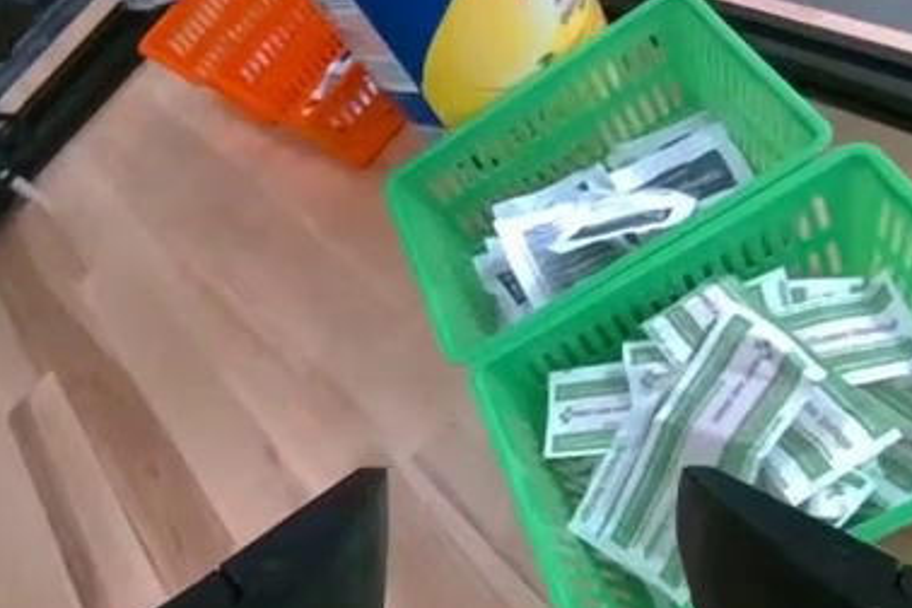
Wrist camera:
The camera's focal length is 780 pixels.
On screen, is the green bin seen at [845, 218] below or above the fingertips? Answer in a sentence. The green bin seen at [845, 218] appears above the fingertips in the image.
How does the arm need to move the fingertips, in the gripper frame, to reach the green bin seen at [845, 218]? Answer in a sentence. Go 11.6cm right, 0.8cm up and 16.9cm forward.
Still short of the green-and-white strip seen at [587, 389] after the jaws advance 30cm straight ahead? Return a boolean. False
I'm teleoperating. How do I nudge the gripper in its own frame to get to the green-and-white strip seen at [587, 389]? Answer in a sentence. Move the gripper 3.0cm right, 5.0cm down and 15.7cm forward.
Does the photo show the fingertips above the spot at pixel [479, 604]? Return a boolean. True.
